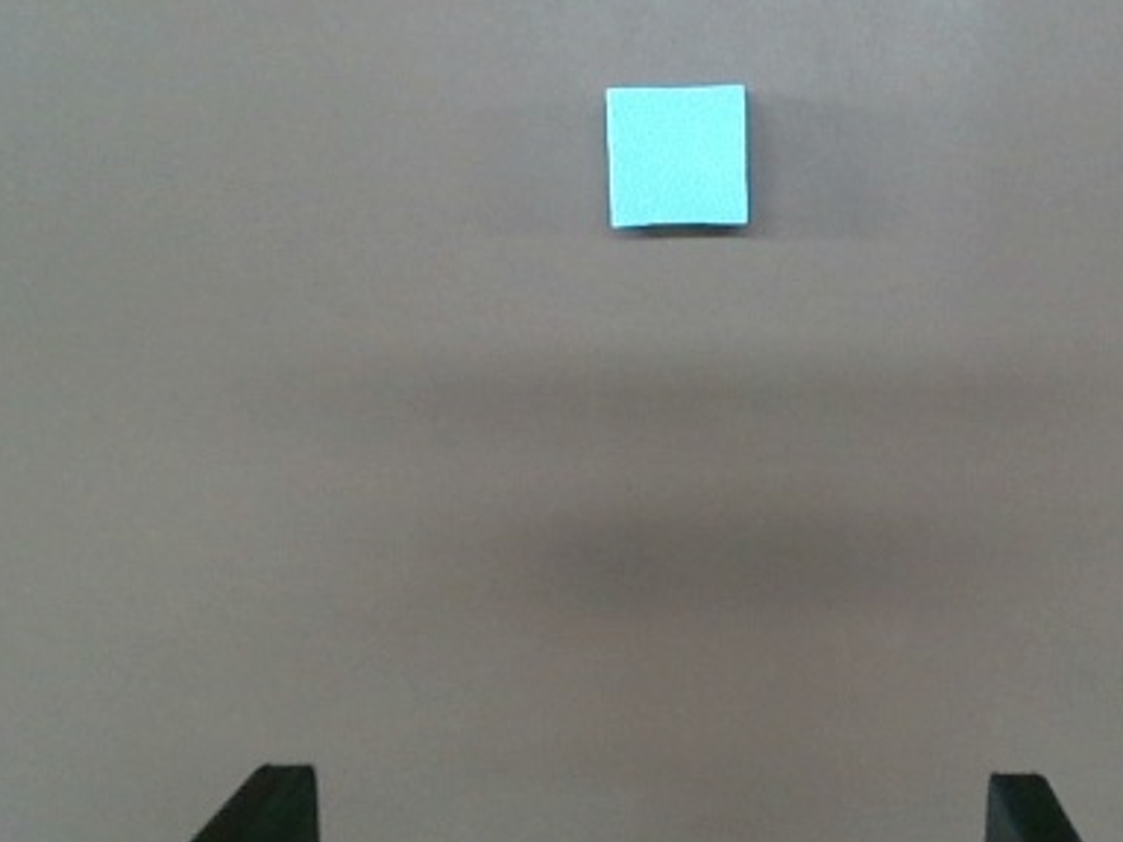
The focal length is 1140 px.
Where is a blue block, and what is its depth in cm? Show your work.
Position in the image: (675, 139)
Endpoints: (676, 90), (680, 225)
Size in pixels = sqrt((680 - 676)**2 + (225 - 90)**2) = 135 px
Actual size ~ 5.9 cm
Distance = focal length * actual size / size in pixels = 1140 * 5.9 / 135 = 49.8 cm
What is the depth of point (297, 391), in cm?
58.4
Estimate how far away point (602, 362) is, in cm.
57.6
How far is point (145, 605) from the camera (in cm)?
61.1
